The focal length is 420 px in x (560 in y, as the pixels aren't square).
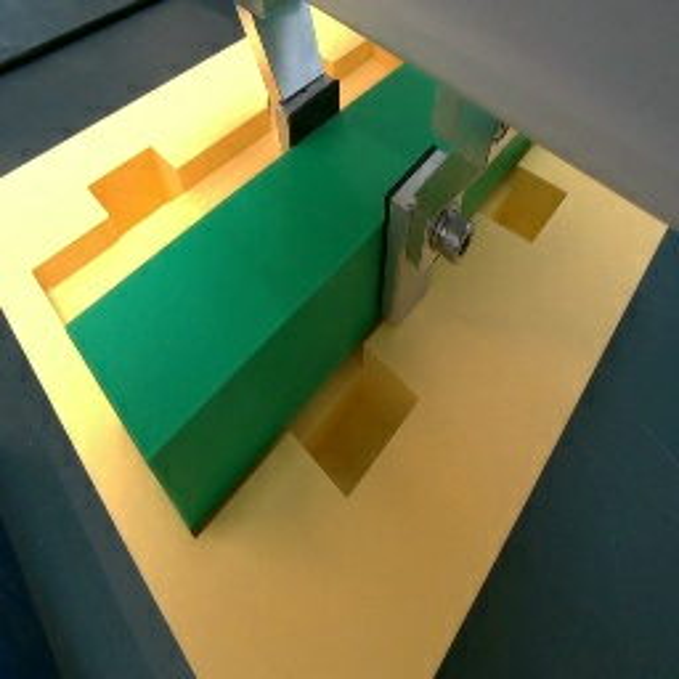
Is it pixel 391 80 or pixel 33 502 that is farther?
pixel 33 502

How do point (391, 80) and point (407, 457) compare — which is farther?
point (391, 80)

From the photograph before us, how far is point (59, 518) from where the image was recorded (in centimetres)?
16.7

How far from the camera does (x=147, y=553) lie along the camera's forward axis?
0.10m

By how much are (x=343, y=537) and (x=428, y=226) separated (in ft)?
0.21

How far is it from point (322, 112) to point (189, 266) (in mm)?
61

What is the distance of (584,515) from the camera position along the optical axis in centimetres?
15.9

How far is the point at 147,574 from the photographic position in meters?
0.10

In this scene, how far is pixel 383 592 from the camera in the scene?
99 mm

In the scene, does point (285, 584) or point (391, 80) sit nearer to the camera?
point (285, 584)

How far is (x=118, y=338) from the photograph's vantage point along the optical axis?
0.09 metres

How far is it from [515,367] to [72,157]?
0.20m

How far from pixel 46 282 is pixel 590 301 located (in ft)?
0.67

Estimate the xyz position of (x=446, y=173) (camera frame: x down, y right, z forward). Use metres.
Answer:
(-0.032, 0.029, 0.105)

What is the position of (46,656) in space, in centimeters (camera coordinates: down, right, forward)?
(8.1, -9.7, 13.9)

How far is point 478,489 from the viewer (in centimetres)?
11.0

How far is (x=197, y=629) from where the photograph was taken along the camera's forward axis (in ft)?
0.32

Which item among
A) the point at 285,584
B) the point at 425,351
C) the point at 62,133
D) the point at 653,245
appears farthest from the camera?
the point at 62,133

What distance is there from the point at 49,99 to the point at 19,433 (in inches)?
9.82

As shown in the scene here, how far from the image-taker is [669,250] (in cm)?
22.5

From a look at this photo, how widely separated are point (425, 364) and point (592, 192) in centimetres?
10.1

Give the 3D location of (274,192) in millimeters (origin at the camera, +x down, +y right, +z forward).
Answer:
(-32, -16, 119)

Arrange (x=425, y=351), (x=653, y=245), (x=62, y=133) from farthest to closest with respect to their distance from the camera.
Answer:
1. (x=62, y=133)
2. (x=653, y=245)
3. (x=425, y=351)
